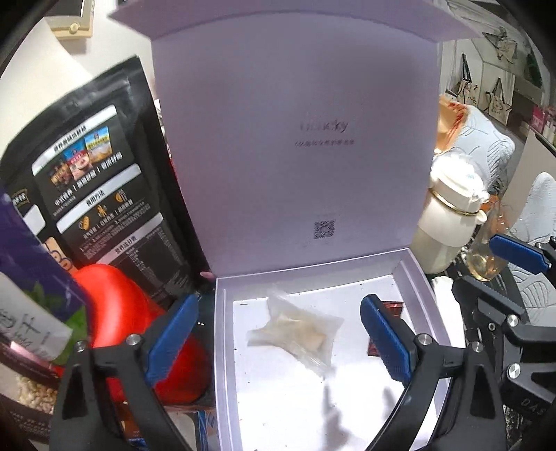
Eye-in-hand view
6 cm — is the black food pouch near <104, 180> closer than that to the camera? no
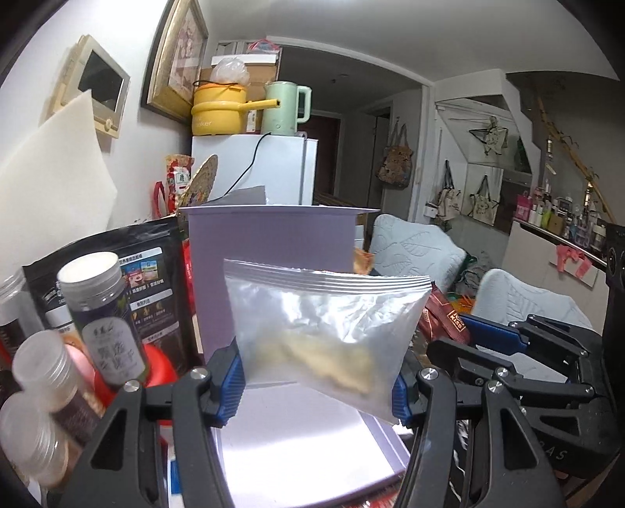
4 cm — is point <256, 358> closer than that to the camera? no
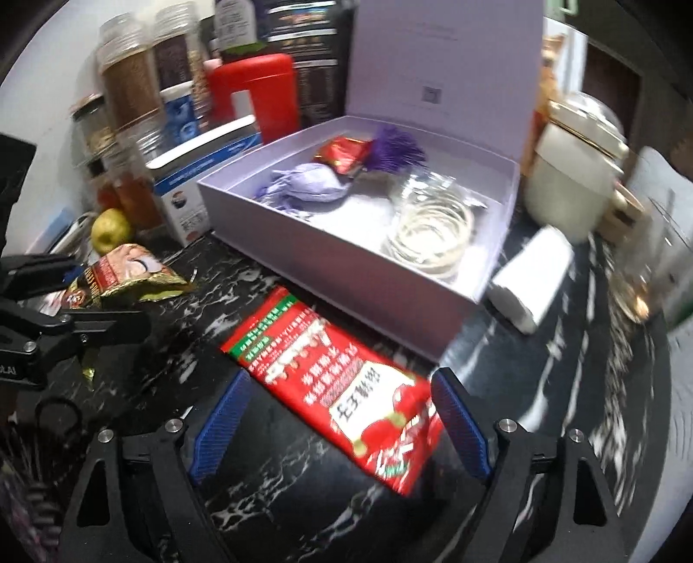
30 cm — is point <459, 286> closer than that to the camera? yes
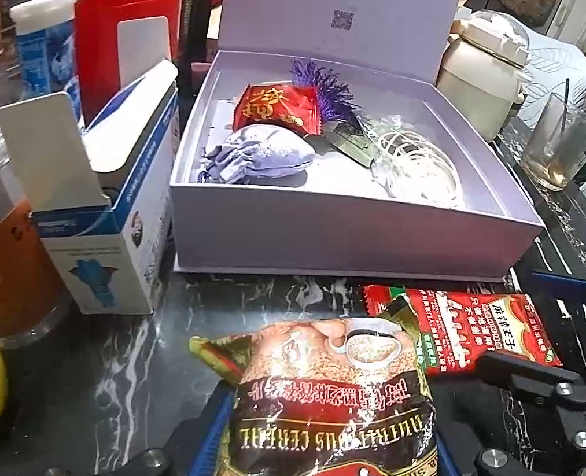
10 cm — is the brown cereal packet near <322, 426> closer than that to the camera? yes
